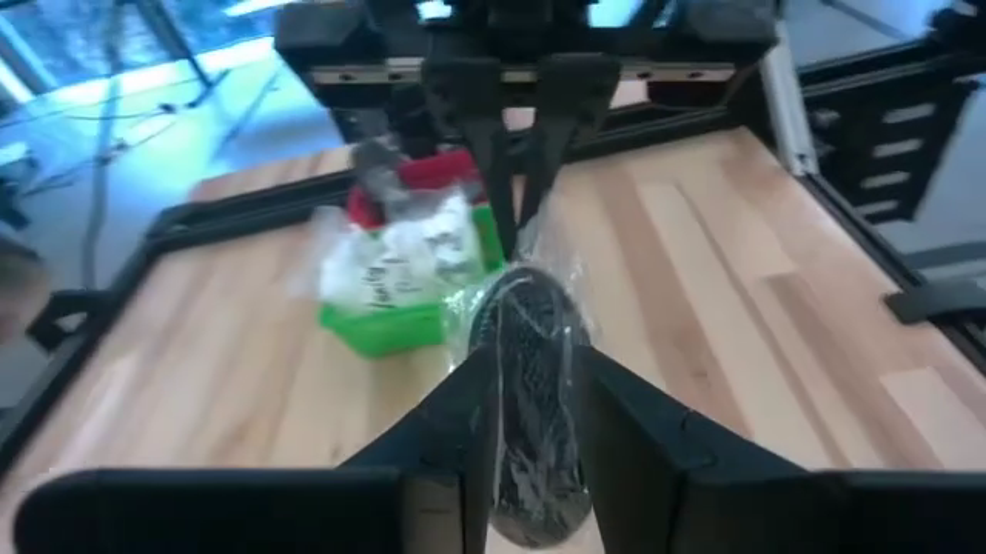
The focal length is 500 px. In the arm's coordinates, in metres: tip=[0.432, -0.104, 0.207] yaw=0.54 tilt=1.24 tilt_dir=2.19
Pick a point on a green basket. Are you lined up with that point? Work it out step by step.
Green basket: pixel (381, 333)
Going straight down, the gripper lands at: (545, 381)
Offset right in the picture ~ -0.145 m
Offset up in the picture ~ 0.208 m
Picture right, in the arm's axes = (cos(yaw), sin(yaw)) = (cos(0.54), sin(0.54)) = (0.858, 0.514)
Picture up, in the arm's axes = (-sin(yaw), cos(yaw)) = (-0.514, 0.858)
Move = offset right * picture right + offset up * picture up = -0.145 * (0.858, 0.514) + 0.208 * (-0.514, 0.858) = (-0.231, 0.104) m
Goal = tip + move = (0.432, -0.104) + (-0.231, 0.104) = (0.201, 0.000) m
Length of the move = sqrt((-0.231)**2 + 0.104**2) = 0.253 m
Lined up (within 0.02 m)? 0.253 >= 0.02, so no
